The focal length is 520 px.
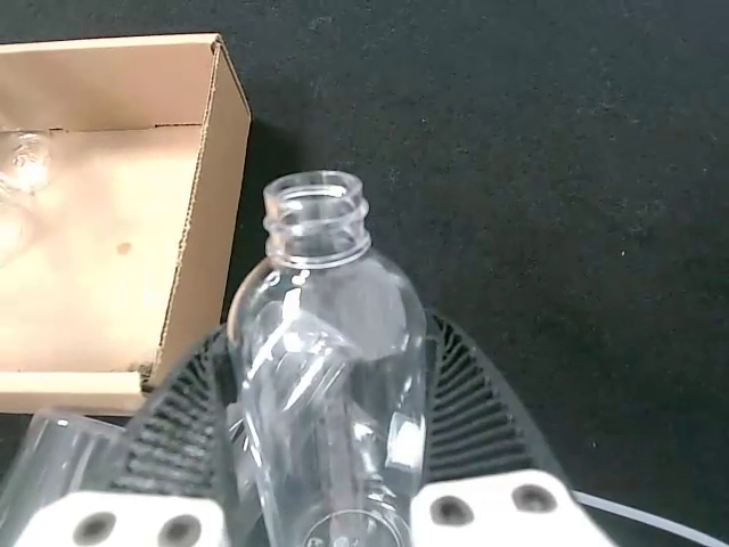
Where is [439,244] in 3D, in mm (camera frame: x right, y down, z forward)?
(34, -10, 217)

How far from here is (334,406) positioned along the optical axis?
11.3 cm

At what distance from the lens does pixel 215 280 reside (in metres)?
0.206

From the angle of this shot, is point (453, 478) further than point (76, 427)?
No

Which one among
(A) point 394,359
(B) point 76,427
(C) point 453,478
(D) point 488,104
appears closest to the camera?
(C) point 453,478

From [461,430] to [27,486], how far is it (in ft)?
0.559

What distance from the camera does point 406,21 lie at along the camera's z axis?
276 millimetres

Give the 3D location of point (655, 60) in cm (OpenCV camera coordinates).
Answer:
(13.8, -9.7, 24.2)

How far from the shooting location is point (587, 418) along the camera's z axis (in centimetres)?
18.1

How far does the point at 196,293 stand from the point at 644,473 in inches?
6.50

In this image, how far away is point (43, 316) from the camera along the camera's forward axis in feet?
0.746

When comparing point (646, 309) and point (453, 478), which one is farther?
point (646, 309)

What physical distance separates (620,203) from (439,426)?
16.0 cm

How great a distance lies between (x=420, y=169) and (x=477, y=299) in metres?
0.067

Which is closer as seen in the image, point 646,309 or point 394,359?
point 394,359

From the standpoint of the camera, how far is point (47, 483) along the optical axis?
183 mm

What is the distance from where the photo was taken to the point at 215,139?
0.209 m

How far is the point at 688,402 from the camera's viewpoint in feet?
0.586

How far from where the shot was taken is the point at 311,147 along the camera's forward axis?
0.815ft

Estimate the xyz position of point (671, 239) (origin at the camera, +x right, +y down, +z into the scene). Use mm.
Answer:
(123, -11, 204)

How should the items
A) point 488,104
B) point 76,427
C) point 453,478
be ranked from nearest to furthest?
point 453,478, point 76,427, point 488,104

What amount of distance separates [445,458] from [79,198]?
0.232 m

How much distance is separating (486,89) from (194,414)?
21.0 centimetres
